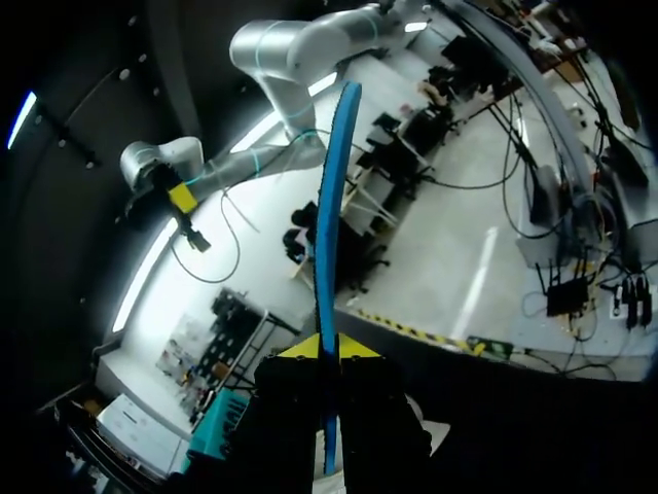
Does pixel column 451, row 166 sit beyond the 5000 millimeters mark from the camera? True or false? False
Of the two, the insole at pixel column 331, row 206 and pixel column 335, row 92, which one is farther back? Pixel column 335, row 92 is deeper.
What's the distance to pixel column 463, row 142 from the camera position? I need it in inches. Around 95.1 inches.
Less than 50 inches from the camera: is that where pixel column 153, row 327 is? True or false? False
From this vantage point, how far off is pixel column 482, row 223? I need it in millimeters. Approximately 1329 millimeters.
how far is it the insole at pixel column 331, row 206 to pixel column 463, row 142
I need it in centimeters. Best guess: 341.5 centimeters.
